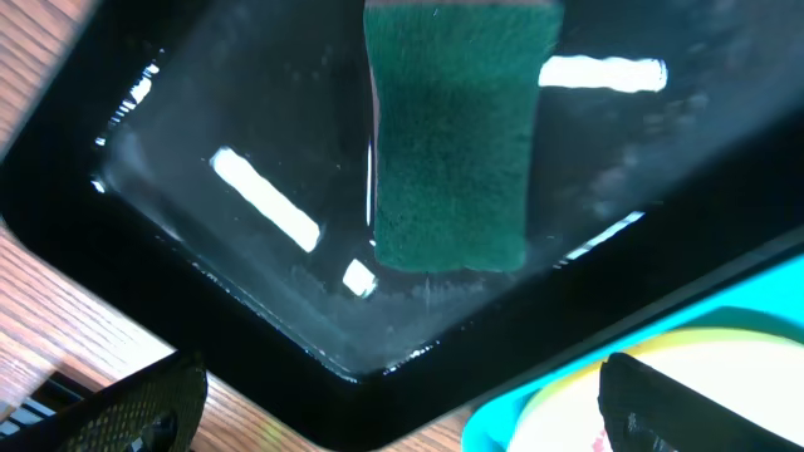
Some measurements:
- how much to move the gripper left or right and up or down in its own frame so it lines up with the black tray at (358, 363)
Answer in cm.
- 2.3cm left / 8.9cm down
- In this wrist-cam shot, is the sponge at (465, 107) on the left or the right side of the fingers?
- Right
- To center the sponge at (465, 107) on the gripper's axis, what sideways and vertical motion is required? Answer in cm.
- 2.3cm right / 4.7cm up
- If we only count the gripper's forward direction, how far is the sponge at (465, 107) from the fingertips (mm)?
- 78mm
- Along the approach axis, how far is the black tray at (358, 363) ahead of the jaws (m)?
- 0.093m
